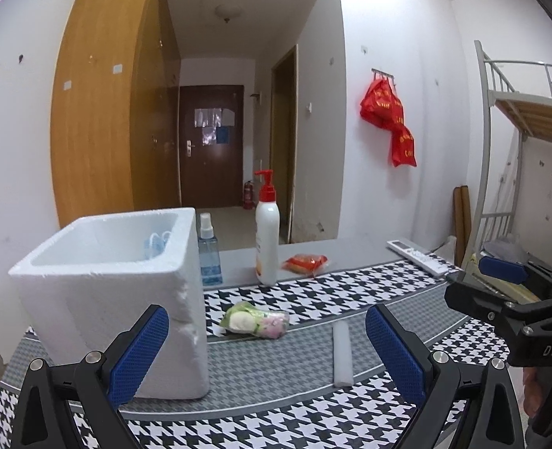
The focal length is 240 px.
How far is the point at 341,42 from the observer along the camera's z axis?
3.925 feet

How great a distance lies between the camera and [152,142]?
1.69m

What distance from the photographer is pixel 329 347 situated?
0.914ft

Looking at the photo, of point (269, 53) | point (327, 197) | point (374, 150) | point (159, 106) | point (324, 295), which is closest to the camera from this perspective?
point (324, 295)

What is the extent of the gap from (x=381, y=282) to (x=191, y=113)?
149.25 inches

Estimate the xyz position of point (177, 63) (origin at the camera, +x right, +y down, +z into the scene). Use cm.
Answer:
(-139.4, -235.9, 267.0)

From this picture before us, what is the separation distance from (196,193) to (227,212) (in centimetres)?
62.8

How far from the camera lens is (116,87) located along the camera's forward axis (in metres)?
0.97

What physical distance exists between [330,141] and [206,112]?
266.3 centimetres

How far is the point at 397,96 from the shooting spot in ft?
4.44

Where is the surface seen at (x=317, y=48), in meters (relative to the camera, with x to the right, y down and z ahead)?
(0.337, -1.391, 1.492)

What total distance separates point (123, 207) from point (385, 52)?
2025 millimetres

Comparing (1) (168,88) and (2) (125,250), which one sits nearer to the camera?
(2) (125,250)

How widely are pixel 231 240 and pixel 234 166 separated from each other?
166.6 centimetres

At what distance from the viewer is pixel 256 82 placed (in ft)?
10.82

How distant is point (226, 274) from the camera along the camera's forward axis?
1.489ft

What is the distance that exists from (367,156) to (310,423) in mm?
1529

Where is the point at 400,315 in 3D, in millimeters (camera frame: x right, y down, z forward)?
(206, 145, 331)

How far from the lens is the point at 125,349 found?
66mm

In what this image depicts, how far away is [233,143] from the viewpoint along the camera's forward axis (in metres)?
3.69

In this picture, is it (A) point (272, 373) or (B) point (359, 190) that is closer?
(A) point (272, 373)

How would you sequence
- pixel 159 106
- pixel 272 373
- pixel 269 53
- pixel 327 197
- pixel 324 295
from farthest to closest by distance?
1. pixel 269 53
2. pixel 159 106
3. pixel 327 197
4. pixel 324 295
5. pixel 272 373

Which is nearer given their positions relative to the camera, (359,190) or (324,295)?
(324,295)
